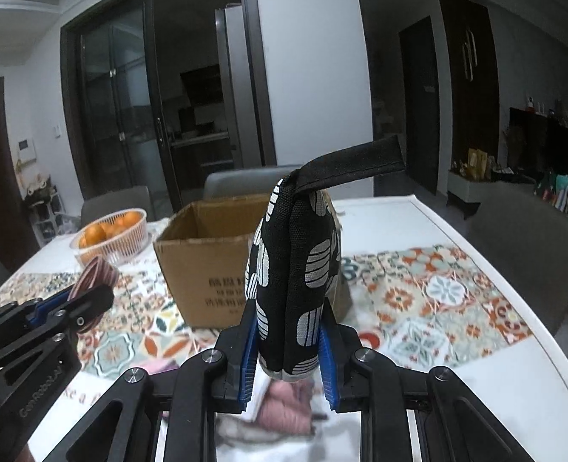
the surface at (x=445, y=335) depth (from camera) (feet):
1
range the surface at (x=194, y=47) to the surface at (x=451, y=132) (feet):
11
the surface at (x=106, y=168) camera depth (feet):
5
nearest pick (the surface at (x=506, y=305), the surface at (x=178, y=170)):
surface at (x=506, y=305)
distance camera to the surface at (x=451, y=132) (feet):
7
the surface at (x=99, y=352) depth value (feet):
1
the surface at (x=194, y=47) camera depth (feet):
9
